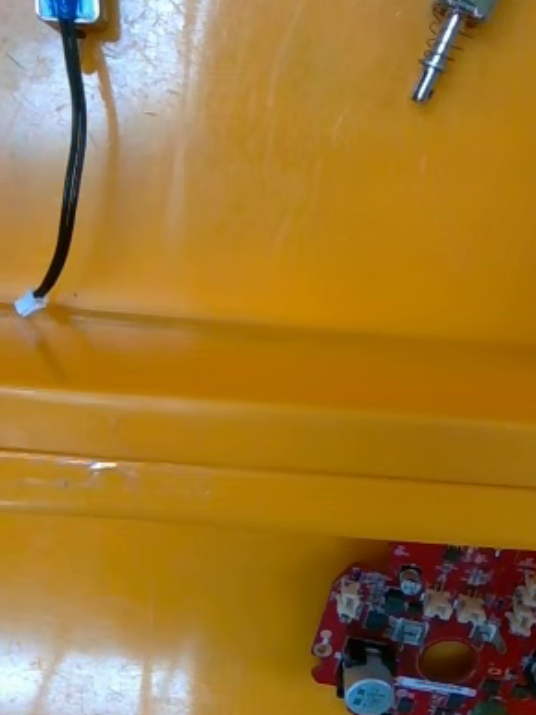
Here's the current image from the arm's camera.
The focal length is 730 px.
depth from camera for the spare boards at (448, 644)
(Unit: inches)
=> 9.3 in
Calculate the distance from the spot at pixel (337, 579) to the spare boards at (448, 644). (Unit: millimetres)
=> 47 mm
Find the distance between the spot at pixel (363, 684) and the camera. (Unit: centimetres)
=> 22.0 cm
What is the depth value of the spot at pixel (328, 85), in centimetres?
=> 20.3 cm
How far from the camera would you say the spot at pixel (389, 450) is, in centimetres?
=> 15.9 cm
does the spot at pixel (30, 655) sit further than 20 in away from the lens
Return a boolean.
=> false
